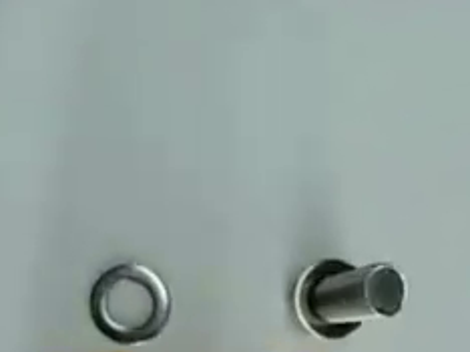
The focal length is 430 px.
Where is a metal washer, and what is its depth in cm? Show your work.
Pixel: (139, 274)
Opposite edges: (91, 304), (169, 304)
Size in pixels = 169 − 91 = 78 px
Physical size ≈ 3.5 cm
Depth = focal length × physical size / size in pixels = 430 × 3.5 / 78 = 19.3 cm
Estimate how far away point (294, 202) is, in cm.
20.0
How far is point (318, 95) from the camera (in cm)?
22.0
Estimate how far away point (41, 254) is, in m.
0.189
